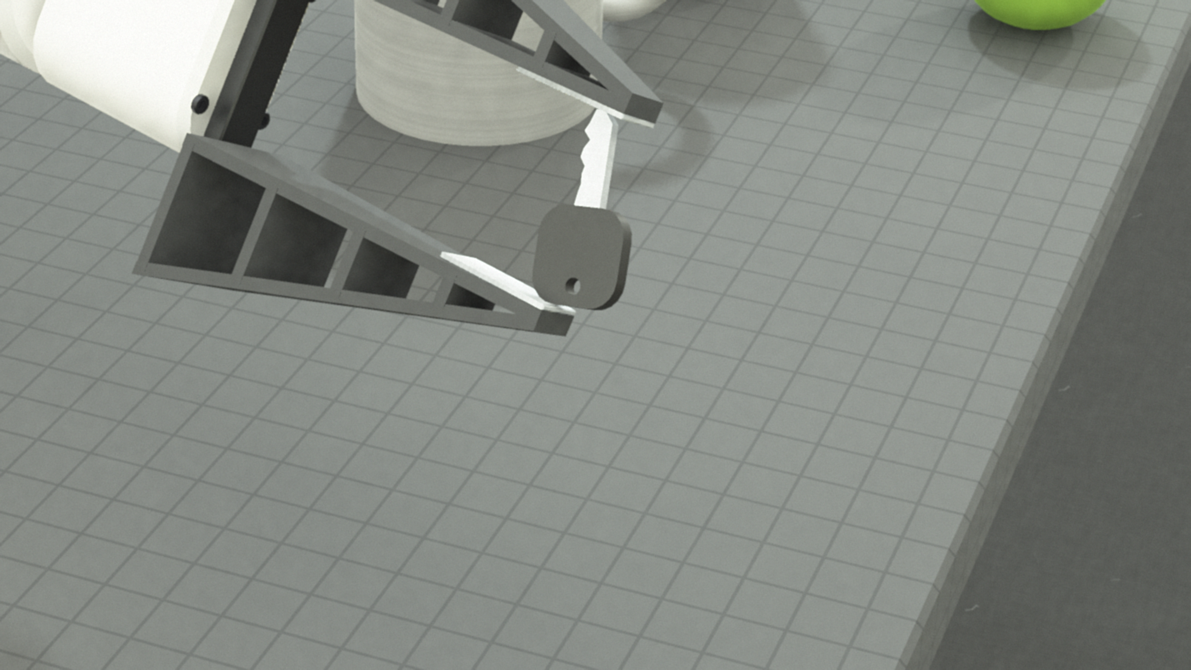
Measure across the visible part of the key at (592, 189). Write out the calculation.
Actual span ≈ 4.4 cm
Edge pixels: (574, 307), (604, 111)
Apparent span = √((604 − 574)² + (307 − 111)²) = 198 px
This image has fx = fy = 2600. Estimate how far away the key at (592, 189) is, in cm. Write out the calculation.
Depth = focal length × actual span ÷ apparent span = 2600 × 4.4 ÷ 198 = 57.8 cm
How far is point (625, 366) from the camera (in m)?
0.760
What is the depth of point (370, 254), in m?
0.601
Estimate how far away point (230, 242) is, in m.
0.643
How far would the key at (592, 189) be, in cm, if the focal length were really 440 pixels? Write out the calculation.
Depth = focal length × actual span ÷ apparent span = 440 × 4.4 ÷ 198 = 9.8 cm
